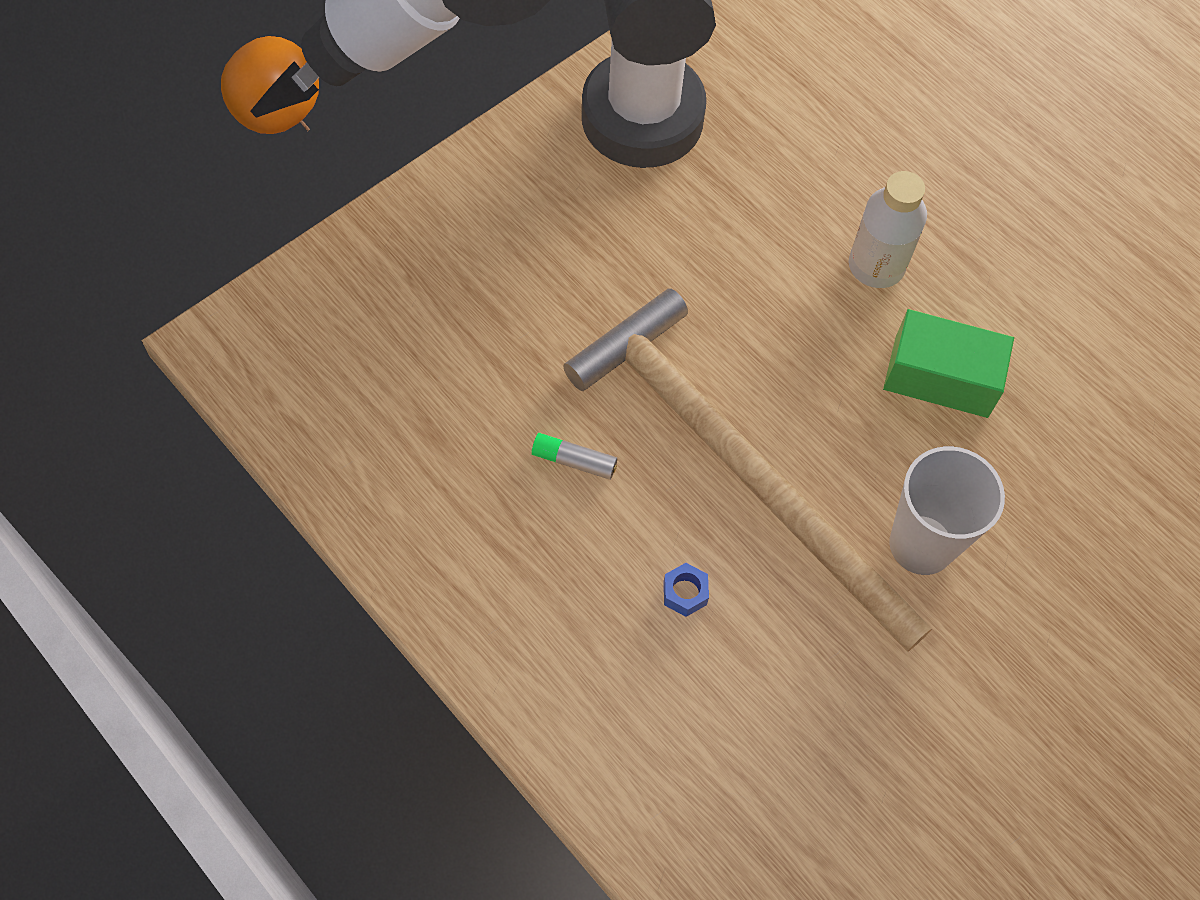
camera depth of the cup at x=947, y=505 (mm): 1094
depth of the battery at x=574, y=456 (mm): 1116
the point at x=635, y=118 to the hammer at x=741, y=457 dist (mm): 320
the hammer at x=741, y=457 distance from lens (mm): 1112
